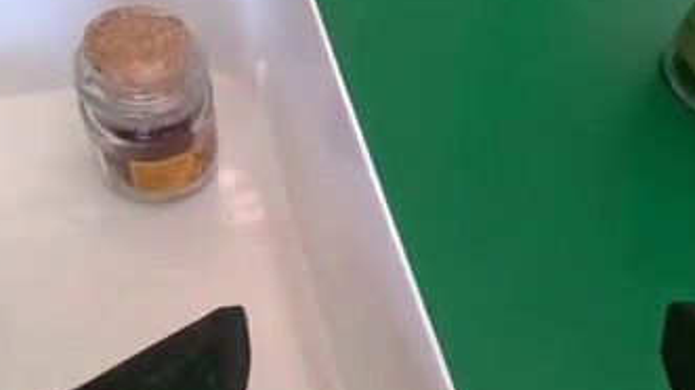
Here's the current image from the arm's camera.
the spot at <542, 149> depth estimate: 28.1 cm
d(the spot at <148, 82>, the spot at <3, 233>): 7.9 cm
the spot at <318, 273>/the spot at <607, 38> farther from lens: the spot at <607, 38>
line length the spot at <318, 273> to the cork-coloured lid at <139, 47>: 9.0 cm
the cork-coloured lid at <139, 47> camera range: 20.3 cm
